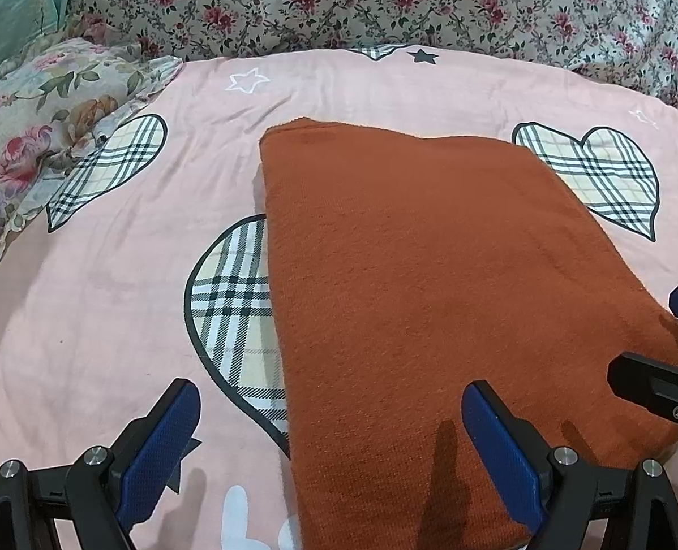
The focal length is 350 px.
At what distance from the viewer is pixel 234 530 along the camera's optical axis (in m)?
0.129

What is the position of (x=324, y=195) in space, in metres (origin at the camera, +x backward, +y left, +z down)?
(-0.213, 0.009, -0.049)

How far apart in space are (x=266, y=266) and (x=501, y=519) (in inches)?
8.06

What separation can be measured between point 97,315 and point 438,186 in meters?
0.262

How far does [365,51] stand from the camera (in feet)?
1.398

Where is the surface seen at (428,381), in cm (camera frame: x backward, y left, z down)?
(-14.0, -3.8, 4.5)

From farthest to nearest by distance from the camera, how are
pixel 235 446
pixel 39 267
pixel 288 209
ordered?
pixel 39 267, pixel 288 209, pixel 235 446

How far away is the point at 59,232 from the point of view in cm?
27.6

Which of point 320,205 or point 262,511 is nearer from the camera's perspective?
point 262,511

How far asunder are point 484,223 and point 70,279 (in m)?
0.323

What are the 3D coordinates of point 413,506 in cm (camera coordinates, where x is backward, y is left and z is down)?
(-11.2, -3.0, 8.9)

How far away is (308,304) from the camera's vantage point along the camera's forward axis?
165 millimetres

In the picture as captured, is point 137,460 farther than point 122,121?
No

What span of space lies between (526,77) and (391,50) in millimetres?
205

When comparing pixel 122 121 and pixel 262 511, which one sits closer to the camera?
pixel 262 511

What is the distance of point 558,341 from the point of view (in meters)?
0.148

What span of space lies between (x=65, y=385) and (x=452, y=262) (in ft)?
0.853

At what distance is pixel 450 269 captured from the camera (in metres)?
0.176

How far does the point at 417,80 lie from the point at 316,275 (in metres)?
0.342

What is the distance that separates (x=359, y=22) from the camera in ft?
1.395

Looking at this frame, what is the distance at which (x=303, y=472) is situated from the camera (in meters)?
0.123

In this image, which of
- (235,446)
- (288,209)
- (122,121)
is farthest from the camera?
(122,121)

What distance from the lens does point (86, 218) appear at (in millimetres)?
285
